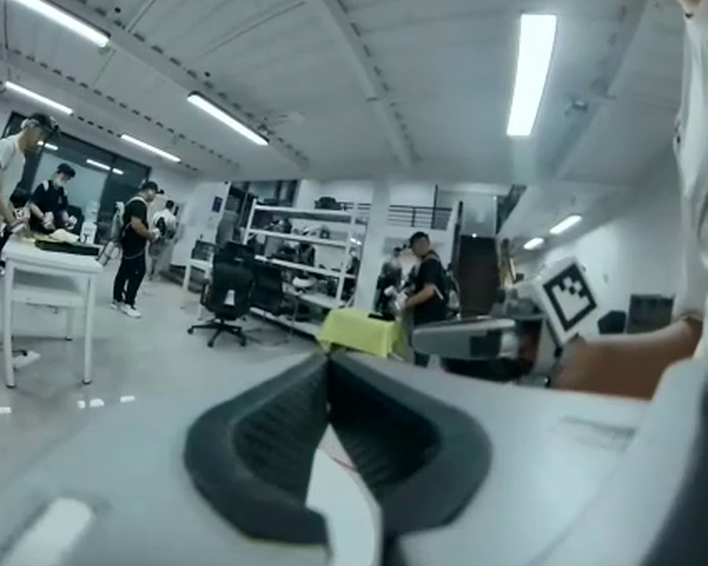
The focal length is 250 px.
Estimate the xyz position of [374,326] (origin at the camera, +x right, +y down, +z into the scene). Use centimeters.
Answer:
(24.8, 51.2, 302.5)

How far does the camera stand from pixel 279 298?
143.66 inches

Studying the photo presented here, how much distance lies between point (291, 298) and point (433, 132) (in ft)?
11.71

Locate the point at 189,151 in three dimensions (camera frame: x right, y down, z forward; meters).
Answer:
(-3.841, -3.011, 4.576)

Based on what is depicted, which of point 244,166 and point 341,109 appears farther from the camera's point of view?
point 244,166

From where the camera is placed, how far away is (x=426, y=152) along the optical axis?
13.514ft

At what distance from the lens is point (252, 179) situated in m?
5.30

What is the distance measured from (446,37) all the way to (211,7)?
238.7cm

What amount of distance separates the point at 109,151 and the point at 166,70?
417.6cm

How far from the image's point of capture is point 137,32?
136.0cm

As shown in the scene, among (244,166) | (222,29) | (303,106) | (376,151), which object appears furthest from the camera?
(244,166)

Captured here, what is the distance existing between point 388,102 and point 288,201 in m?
4.17

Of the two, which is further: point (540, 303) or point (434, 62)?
point (434, 62)

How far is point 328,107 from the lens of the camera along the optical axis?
10.174ft

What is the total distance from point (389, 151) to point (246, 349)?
4.12 meters

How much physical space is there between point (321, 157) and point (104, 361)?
5065 millimetres

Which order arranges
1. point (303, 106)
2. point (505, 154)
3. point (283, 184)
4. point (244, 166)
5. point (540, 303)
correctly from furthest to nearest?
point (283, 184)
point (244, 166)
point (505, 154)
point (303, 106)
point (540, 303)

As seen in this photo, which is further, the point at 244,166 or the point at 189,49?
the point at 244,166

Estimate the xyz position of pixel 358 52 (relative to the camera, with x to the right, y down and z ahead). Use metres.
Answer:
(0.122, -2.228, 1.846)

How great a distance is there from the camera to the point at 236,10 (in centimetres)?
138.5

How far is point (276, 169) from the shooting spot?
5253mm

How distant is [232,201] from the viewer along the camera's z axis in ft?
18.90

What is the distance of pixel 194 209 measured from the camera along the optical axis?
17.592 feet
